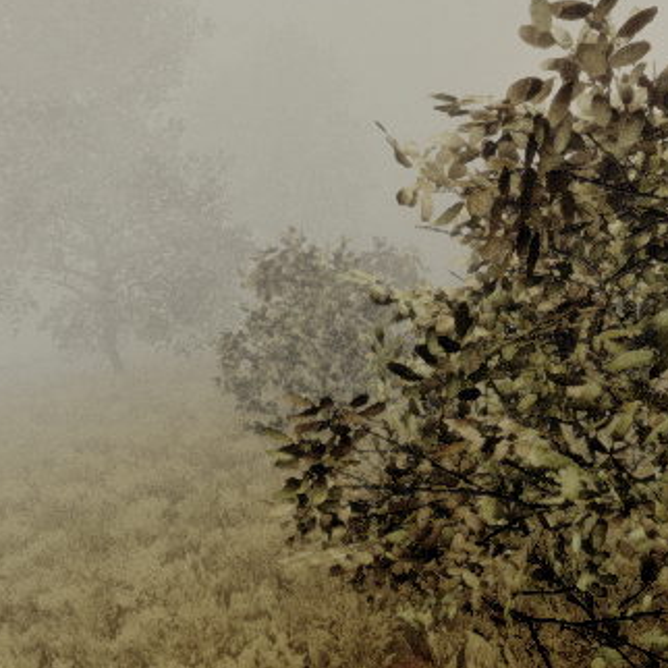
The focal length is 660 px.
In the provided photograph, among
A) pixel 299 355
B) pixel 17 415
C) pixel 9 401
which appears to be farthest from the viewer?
pixel 9 401

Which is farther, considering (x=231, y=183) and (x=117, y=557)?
(x=231, y=183)

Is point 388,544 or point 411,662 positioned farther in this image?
point 411,662

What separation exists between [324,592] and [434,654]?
1298mm

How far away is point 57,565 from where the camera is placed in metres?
6.81

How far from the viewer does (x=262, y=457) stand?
10.9 metres

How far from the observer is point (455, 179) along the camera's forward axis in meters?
3.10

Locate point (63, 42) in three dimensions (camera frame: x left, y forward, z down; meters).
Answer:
(9.14, 24.57, -9.69)

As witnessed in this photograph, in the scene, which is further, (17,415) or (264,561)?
(17,415)

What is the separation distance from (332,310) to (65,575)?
6.24 metres

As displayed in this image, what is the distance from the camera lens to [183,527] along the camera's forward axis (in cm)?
810

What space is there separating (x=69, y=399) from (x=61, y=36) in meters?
12.3

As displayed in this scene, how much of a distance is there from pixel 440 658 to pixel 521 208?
364 centimetres

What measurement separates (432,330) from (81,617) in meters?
4.79

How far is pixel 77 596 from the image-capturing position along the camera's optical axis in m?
5.89

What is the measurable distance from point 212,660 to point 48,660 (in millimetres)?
1762

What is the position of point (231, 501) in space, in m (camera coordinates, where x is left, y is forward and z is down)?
(1.31, 8.37, 2.17)

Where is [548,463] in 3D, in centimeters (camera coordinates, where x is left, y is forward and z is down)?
(-84, 251, 51)

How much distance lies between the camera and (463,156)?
3182 mm

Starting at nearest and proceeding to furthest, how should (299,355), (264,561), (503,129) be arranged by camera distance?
(503,129) < (264,561) < (299,355)

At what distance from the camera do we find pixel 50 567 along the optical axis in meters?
7.27

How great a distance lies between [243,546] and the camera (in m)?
6.47

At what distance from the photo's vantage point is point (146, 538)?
775cm
